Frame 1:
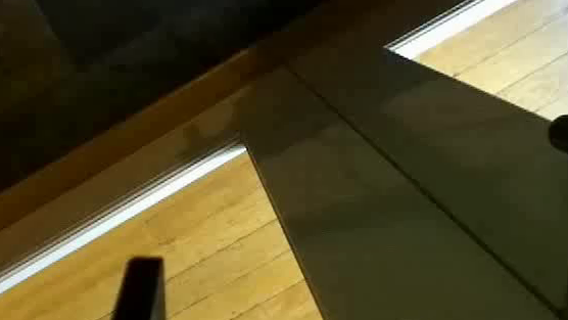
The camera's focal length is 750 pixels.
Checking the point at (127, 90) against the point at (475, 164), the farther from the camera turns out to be the point at (127, 90).
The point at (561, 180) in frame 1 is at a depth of 0.489 m.
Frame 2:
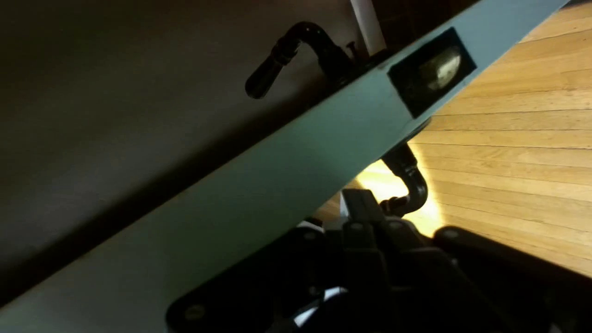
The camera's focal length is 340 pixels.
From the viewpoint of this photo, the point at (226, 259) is 0.115 m away.
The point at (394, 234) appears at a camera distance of 0.122 m.
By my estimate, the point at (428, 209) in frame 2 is 1.823 m from the camera.
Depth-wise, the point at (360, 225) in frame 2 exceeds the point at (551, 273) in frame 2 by 0.028 m.
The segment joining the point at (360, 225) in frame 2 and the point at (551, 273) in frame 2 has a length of 0.059 m.
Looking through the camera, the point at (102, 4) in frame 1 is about 1.169 m away.
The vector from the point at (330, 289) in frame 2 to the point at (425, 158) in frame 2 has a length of 1.611 m.
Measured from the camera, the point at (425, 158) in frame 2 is 1.621 m away.
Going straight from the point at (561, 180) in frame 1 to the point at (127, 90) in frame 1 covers 0.857 m.
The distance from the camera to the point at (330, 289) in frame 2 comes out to 0.126 m.
